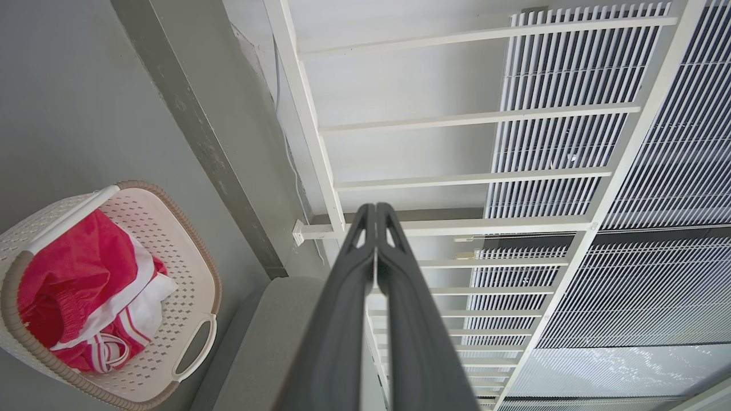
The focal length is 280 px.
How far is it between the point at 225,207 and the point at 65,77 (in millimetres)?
424

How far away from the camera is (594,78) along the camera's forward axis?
0.70 meters

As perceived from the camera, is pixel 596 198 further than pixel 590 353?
No

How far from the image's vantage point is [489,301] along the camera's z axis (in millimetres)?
1242

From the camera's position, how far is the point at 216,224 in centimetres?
71.6

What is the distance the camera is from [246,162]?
742 millimetres

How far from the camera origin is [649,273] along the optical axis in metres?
1.09

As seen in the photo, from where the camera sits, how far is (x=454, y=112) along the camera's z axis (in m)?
0.95

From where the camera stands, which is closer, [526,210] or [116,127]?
[116,127]

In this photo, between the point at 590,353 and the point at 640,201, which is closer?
the point at 640,201

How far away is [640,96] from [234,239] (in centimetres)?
111.4

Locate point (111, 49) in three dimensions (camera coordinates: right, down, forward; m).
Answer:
(-0.444, -0.257, 0.467)

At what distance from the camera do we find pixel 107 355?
39.3 cm

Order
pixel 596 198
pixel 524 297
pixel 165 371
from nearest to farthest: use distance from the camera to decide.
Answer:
pixel 165 371
pixel 596 198
pixel 524 297

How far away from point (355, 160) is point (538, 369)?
5.564ft

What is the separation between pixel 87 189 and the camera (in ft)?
1.38

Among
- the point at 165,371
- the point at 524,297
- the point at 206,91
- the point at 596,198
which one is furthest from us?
the point at 524,297

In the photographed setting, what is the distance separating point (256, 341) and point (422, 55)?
89.5cm

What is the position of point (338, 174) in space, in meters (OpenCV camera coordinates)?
(-0.104, -0.089, 1.152)

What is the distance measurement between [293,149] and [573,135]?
2.968 feet

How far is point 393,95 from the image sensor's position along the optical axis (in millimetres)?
931

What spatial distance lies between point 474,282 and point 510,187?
0.51 meters

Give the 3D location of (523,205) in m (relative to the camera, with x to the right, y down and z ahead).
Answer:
(0.538, 0.033, 0.926)
